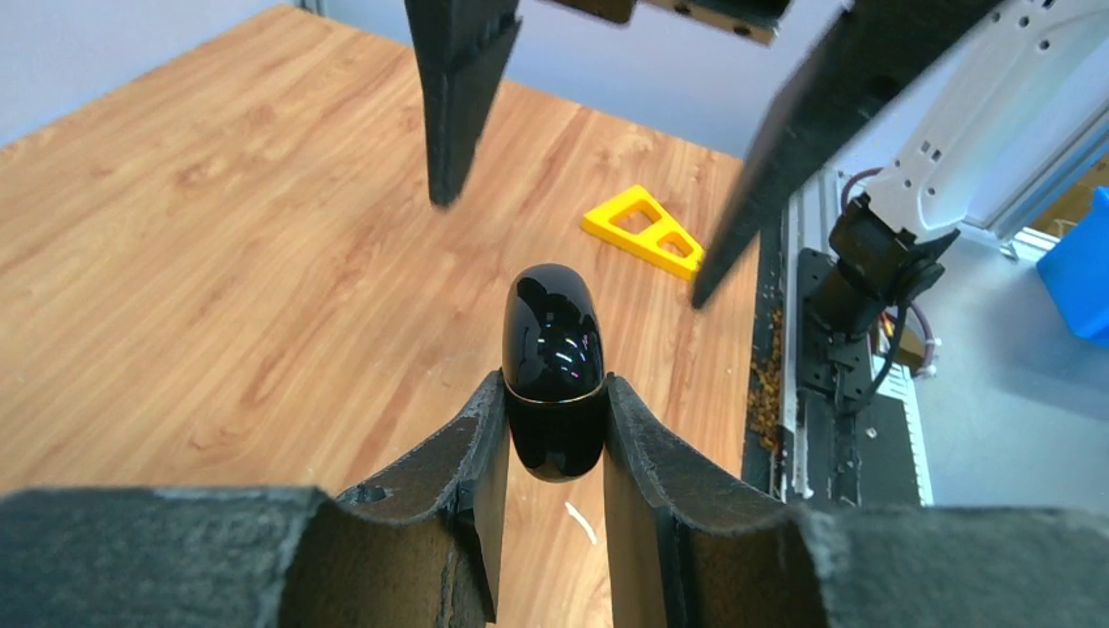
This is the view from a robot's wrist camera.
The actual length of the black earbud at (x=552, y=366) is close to 2 in.
